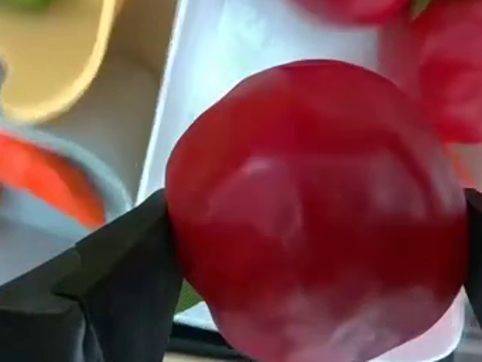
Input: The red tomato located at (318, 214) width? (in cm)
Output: ~5.6cm
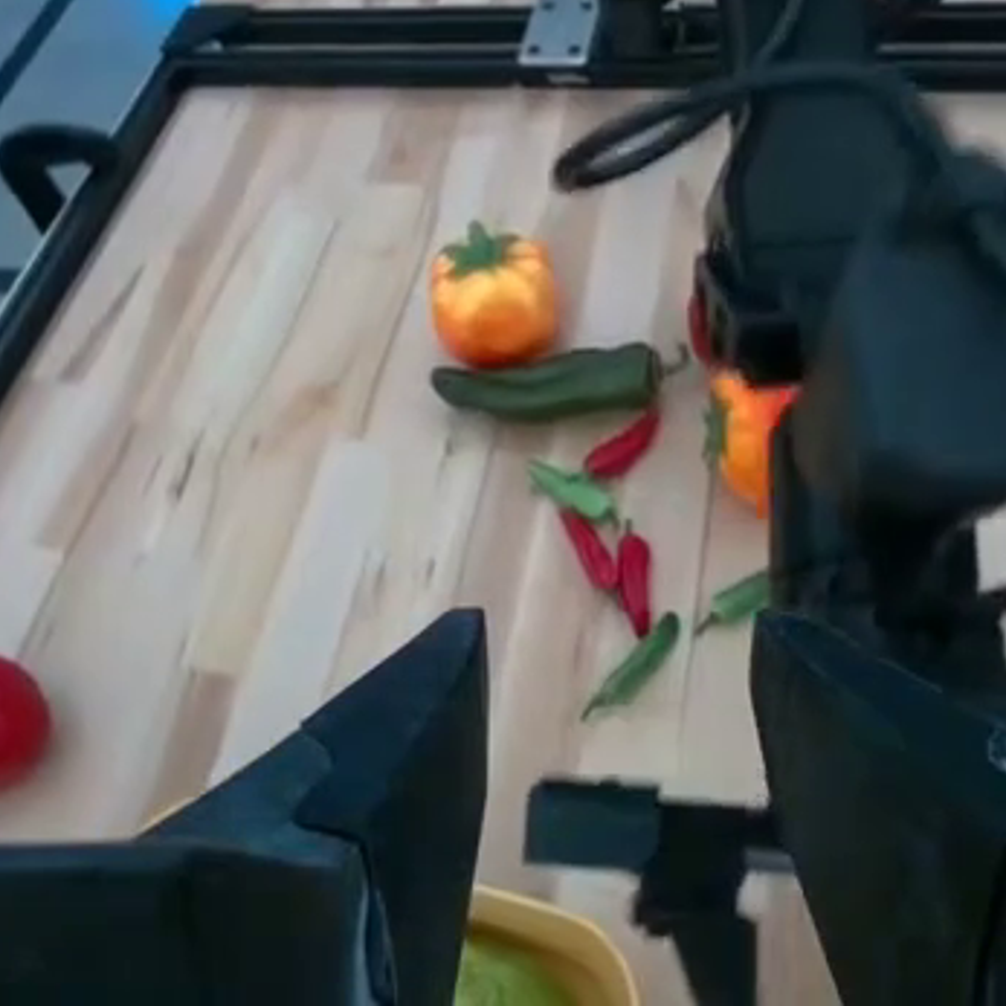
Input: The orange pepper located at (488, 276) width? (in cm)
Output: ~6.8cm
